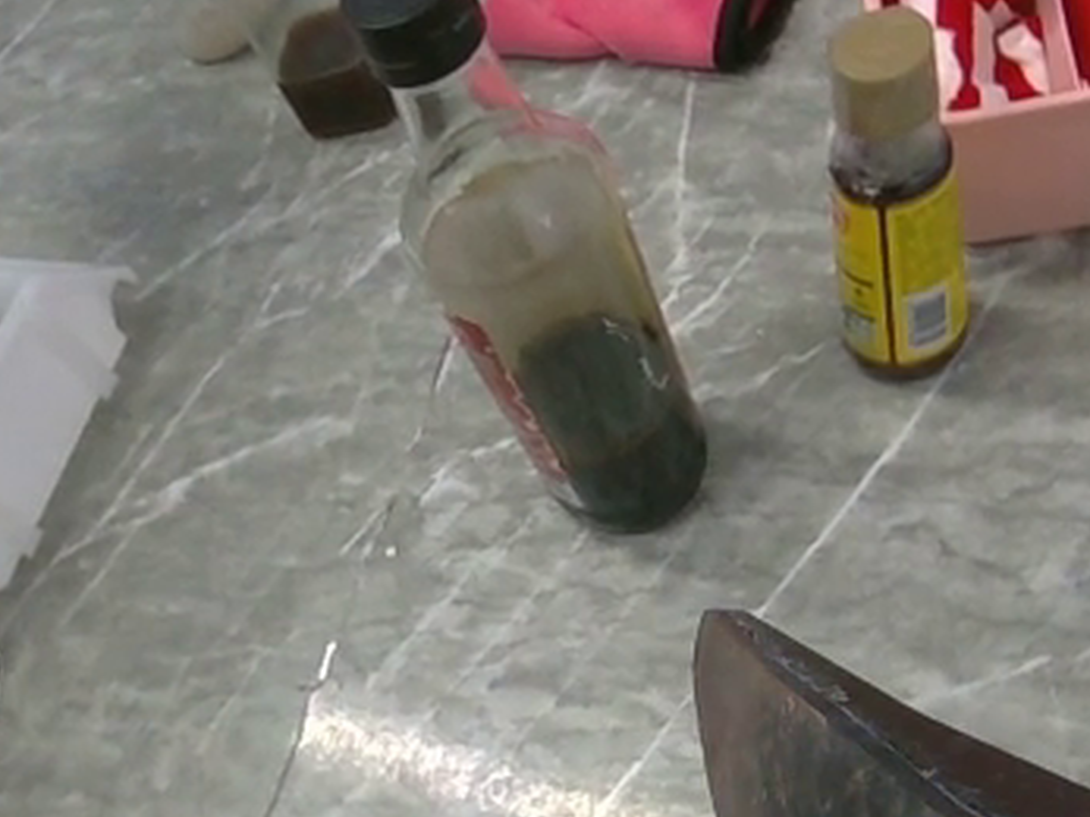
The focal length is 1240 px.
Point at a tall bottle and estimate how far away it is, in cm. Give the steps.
Pixel: (560, 274)
Opposite edges: (431, 286), (615, 183)
Size in the image = √((615 − 431)² + (286 − 183)²) = 211 px
Actual size ≈ 5.9 cm
Depth = focal length × actual size / size in the image = 1240 × 5.9 / 211 = 34.7 cm
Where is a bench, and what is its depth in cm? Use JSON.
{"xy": [387, 683], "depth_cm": 49.2}
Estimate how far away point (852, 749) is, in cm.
9.8
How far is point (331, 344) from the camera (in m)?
0.587
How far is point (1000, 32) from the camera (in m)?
0.480
